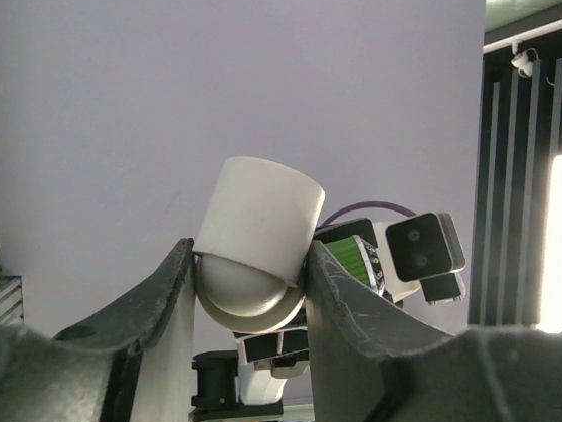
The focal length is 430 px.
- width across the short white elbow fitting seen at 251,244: 0.032 m
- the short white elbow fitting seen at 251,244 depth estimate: 0.120 m
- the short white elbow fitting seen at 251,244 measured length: 0.052 m
